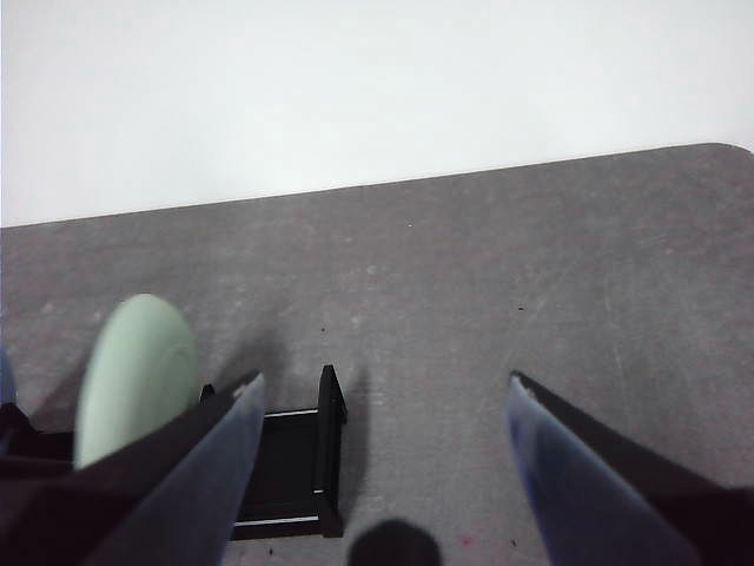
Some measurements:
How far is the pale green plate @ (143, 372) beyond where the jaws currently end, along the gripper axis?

18.6 centimeters

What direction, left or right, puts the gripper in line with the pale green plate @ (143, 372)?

left

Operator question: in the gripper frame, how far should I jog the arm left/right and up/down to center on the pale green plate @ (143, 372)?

left: 15.7 centimeters / down: 10.7 centimeters

